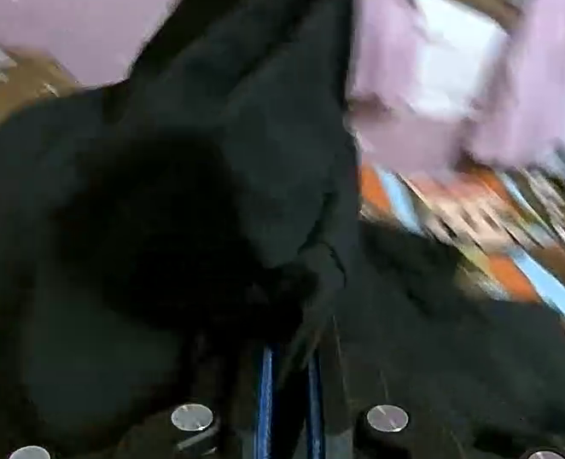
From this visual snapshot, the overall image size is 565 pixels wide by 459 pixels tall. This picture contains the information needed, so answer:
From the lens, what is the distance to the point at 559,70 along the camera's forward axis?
1286 millimetres

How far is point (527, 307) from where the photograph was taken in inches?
23.07

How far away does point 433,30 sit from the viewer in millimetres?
1200

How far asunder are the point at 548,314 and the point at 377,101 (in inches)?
31.36

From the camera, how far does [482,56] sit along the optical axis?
1.281 metres

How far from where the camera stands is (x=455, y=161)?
4.662ft

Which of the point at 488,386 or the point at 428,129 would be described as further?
the point at 428,129

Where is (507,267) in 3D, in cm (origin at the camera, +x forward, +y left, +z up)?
(99.7, -45.5, -8.3)

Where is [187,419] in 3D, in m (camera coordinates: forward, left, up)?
(0.074, 0.014, -0.029)

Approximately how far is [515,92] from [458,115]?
173 mm

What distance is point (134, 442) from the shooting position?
6.9cm

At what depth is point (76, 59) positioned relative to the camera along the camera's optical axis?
0.991 m

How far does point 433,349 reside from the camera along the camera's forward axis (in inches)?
20.71

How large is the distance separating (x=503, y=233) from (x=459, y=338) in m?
0.664

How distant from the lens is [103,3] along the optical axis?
3.126ft

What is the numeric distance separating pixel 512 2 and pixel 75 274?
144.0 cm

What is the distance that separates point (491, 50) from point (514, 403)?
109.6 cm

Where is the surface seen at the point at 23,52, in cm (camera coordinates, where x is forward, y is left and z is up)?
(75.9, 43.1, 28.5)

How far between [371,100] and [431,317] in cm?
80.4
